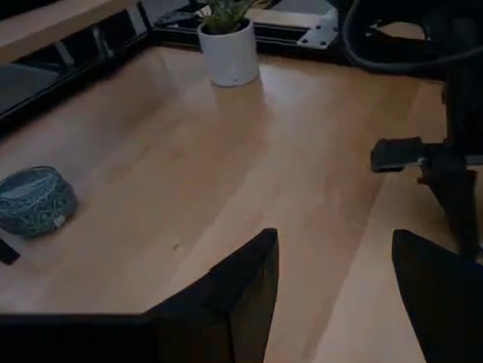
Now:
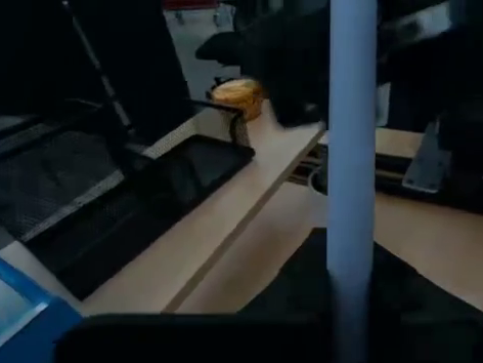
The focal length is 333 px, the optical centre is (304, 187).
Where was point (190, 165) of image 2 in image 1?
out of view
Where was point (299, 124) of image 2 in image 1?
moved
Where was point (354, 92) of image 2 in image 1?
moved
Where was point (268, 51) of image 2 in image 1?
out of view
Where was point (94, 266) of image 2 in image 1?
out of view
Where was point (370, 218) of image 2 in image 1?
moved
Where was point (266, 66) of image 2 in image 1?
moved
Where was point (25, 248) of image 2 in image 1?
out of view
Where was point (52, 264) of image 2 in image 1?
out of view
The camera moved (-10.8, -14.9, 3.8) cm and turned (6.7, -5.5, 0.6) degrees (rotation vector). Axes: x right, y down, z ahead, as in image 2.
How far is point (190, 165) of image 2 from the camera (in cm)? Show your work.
Same point in image 1: out of view, so can't triangulate
Depth ~ 34.9 cm
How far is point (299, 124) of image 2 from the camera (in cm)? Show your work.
Same point in image 1: it moved, so can't triangulate
Depth ~ 18.9 cm
